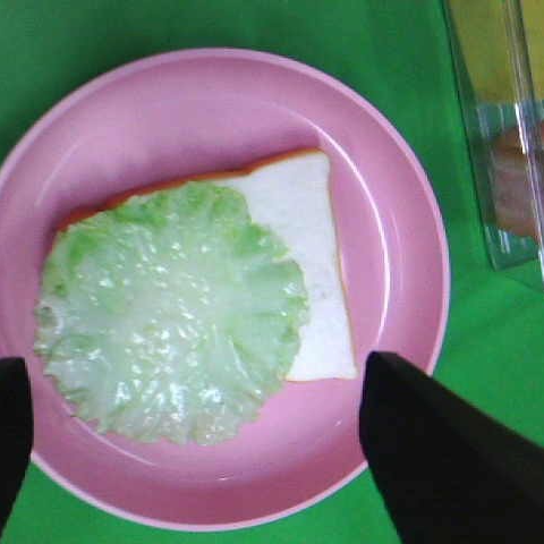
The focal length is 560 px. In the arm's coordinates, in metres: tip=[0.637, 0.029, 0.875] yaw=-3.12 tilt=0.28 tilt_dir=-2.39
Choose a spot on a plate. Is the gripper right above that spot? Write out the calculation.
Plate: at (176, 113)
Spot straight below the gripper: (130, 274)
Offset right in the image ≈ 0.021 m
Offset up in the image ≈ 0.067 m
Image right, in the arm's axes = (cos(yaw), sin(yaw)) = (cos(-3.12), sin(-3.12)) = (-1.000, -0.022)
Image up, in the arm's axes = (-sin(yaw), cos(yaw)) = (0.022, -1.000)
Move = offset right · image right + offset up · image up = 0.021 · (-1.000, -0.022) + 0.067 · (0.022, -1.000) = (-0.020, -0.067) m
Target = tip + move = (0.637, 0.029) + (-0.020, -0.067) = (0.617, -0.038) m
Distance to move = √((-0.020)² + (-0.067)²) = 0.070 m
Lined up (within 0.02 m)? 0.070 ≥ 0.02, so no
